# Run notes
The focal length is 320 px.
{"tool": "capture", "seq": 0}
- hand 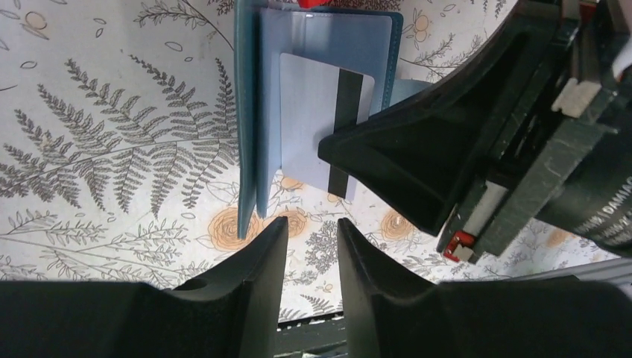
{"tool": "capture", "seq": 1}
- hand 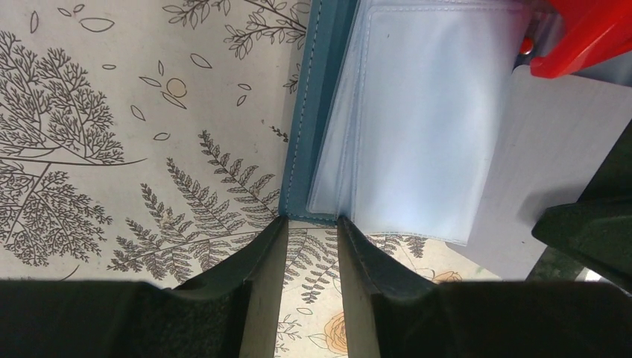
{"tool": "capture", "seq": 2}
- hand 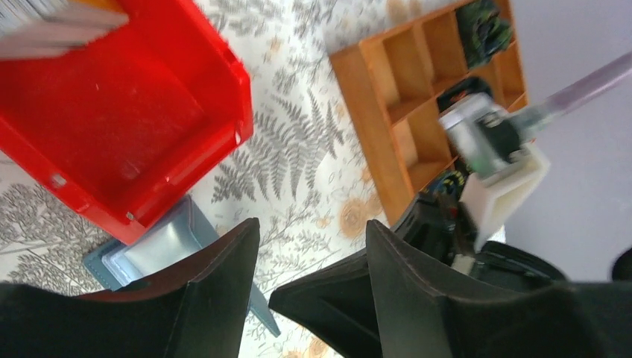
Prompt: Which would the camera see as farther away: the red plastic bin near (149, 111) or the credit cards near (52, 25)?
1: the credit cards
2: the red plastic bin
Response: 2

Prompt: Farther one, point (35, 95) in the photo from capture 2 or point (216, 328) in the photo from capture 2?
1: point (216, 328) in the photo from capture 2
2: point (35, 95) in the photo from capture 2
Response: 2

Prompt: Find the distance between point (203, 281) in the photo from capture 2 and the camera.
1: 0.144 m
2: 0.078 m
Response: 2

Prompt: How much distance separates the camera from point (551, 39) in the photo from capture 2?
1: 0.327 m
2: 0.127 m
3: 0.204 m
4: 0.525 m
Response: 4

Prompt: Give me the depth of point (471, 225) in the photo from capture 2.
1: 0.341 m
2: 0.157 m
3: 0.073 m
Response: 2

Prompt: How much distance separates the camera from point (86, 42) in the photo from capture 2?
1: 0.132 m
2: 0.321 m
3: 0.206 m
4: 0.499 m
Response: 3

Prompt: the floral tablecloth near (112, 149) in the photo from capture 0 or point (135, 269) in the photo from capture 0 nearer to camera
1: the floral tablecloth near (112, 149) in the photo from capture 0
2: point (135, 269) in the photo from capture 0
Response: 1

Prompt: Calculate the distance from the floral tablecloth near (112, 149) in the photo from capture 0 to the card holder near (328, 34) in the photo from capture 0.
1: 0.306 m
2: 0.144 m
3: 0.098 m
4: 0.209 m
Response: 2

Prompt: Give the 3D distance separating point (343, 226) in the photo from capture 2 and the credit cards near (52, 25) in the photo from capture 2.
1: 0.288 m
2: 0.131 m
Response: 1

